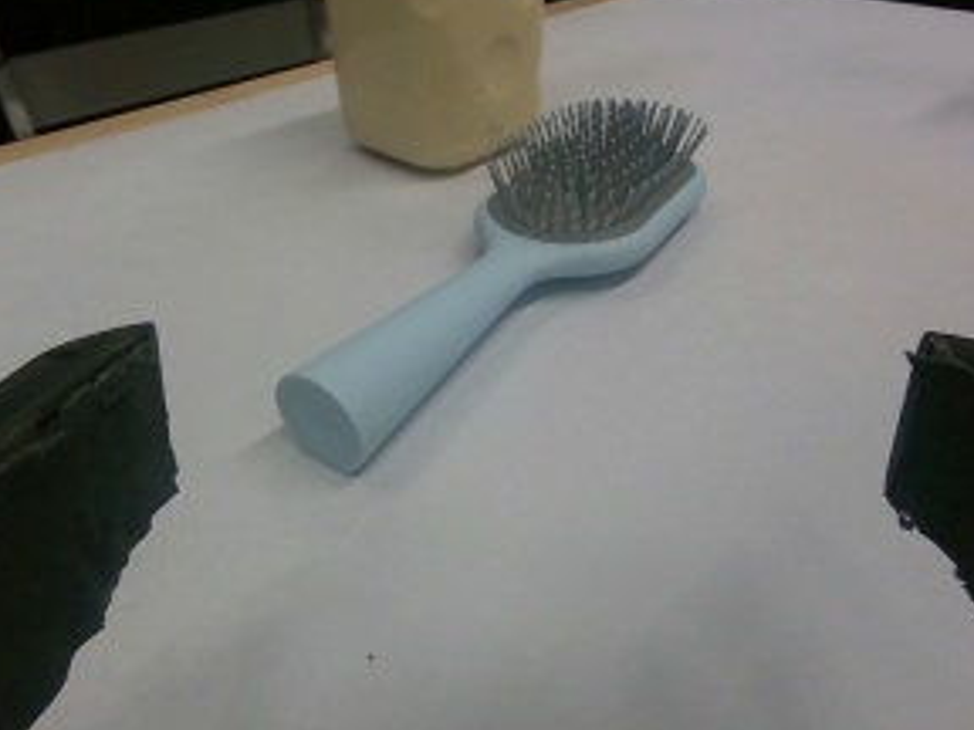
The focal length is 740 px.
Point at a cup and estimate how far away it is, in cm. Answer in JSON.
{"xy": [431, 32], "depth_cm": 31.1}
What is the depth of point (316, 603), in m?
0.166
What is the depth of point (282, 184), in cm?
35.3
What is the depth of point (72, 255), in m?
0.301
